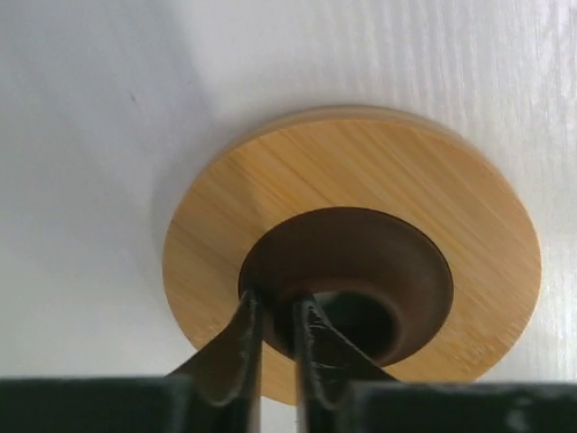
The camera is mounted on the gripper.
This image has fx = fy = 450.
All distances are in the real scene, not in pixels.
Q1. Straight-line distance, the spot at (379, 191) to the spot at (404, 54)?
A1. Around 34 millimetres

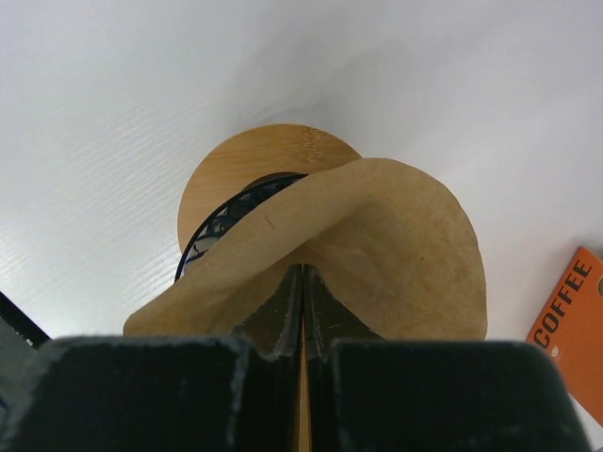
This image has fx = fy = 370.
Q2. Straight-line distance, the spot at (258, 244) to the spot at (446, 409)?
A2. Around 78 millimetres

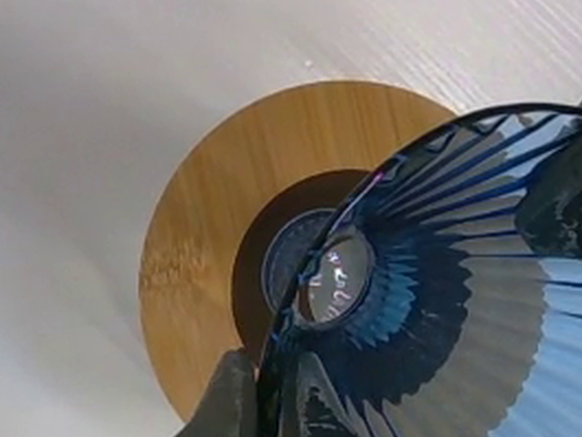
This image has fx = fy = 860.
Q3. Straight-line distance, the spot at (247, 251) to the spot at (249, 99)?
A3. Around 122 millimetres

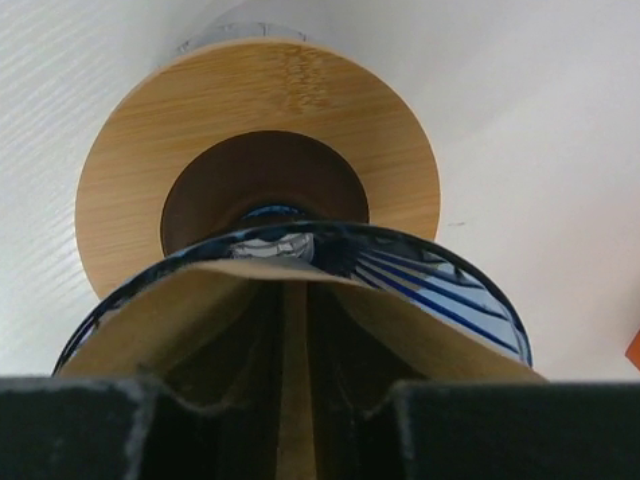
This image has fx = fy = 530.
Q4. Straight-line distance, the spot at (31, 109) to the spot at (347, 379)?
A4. Around 226 millimetres

